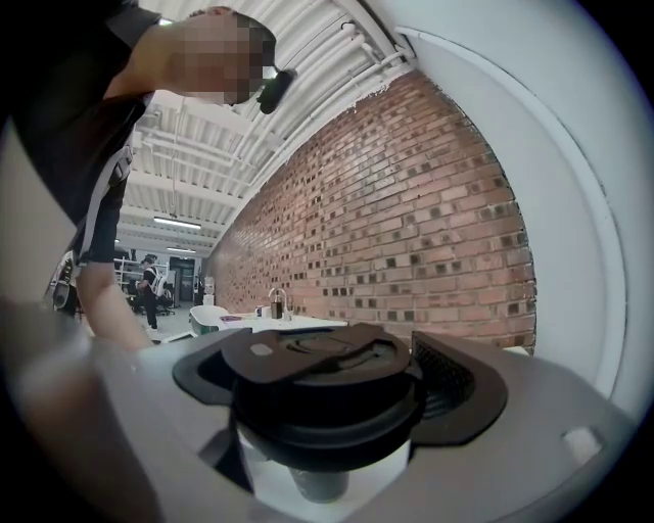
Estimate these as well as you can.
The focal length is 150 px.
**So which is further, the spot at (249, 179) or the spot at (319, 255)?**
The spot at (249, 179)

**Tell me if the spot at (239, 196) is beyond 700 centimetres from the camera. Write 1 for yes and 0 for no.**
0

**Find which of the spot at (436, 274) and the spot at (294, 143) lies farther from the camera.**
The spot at (294, 143)

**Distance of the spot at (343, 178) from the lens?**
Roughly 92.6 centimetres

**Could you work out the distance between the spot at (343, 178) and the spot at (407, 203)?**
Roughly 47.1 centimetres

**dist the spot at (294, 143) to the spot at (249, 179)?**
Roughly 133.9 centimetres

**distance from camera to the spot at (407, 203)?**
Roughly 64.3 centimetres

